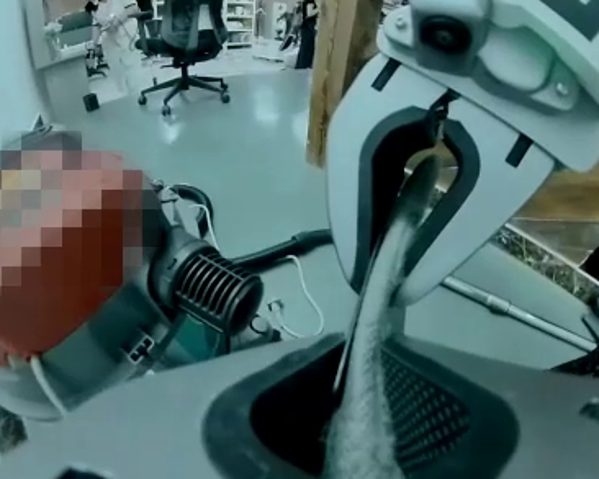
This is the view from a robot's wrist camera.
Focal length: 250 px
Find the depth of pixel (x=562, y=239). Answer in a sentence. The camera sees pixel (x=562, y=239) at a depth of 20.5 inches.
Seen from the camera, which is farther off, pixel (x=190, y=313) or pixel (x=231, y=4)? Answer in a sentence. Of the pair pixel (x=190, y=313) and pixel (x=231, y=4), the one farther out is pixel (x=231, y=4).
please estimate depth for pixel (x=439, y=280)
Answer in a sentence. The depth of pixel (x=439, y=280) is 4.3 inches.
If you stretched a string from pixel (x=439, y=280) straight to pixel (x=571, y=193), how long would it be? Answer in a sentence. A string stretched from pixel (x=439, y=280) to pixel (x=571, y=193) would measure 31.6 inches.
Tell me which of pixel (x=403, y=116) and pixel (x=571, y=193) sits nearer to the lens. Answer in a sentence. Of pixel (x=403, y=116) and pixel (x=571, y=193), the one in front from the camera's view is pixel (x=403, y=116).
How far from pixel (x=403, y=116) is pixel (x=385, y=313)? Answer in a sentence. The actual distance between pixel (x=385, y=313) and pixel (x=403, y=116) is close to 3.6 inches.
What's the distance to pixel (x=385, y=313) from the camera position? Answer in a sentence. The range from the camera to pixel (x=385, y=313) is 3.7 inches.
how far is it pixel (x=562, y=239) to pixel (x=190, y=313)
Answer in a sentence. The straight-line distance between pixel (x=562, y=239) and pixel (x=190, y=313) is 38.0 inches.
